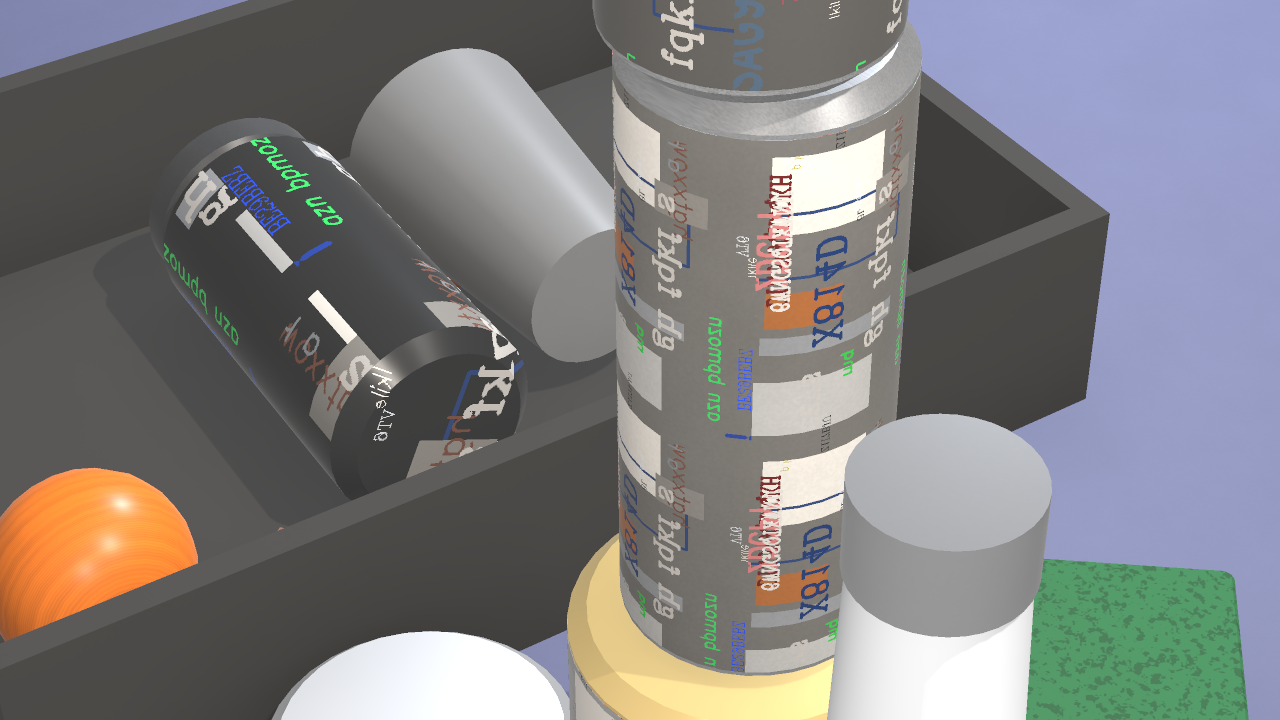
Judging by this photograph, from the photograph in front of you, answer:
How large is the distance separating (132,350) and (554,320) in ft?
0.49

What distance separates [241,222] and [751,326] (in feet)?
1.33

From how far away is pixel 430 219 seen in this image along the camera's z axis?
862mm

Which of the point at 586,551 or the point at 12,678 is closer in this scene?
the point at 12,678

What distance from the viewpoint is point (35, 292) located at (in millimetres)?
907

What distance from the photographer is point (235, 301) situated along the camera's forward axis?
82.3 centimetres

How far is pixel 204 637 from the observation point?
70.1 centimetres

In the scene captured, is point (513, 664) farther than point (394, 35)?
No

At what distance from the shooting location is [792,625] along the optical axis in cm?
50.2

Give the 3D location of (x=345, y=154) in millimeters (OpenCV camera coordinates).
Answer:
(-108, -76, 968)

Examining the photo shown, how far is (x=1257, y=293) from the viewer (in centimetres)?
90.7

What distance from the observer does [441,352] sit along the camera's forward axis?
2.557 ft

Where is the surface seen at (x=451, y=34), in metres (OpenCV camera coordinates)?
(-0.069, -0.119, 0.965)

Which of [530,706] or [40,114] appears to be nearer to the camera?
[530,706]

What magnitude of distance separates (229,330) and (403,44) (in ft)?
0.56

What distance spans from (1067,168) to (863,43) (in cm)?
55.4

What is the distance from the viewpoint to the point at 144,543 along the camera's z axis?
0.73 meters
